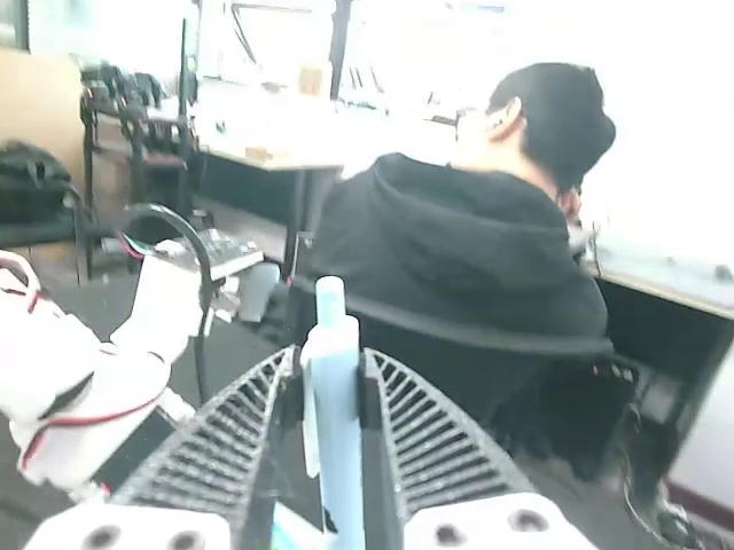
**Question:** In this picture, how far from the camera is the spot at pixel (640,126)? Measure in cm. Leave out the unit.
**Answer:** 184.4

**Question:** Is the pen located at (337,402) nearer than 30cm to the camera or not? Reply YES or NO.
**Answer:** YES.

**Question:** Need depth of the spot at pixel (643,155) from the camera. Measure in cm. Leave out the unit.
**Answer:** 183.6

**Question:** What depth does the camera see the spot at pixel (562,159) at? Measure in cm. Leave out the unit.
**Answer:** 77.7

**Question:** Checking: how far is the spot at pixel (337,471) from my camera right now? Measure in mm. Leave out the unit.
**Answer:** 127

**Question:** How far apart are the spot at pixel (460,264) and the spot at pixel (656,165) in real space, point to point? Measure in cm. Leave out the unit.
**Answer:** 150.0

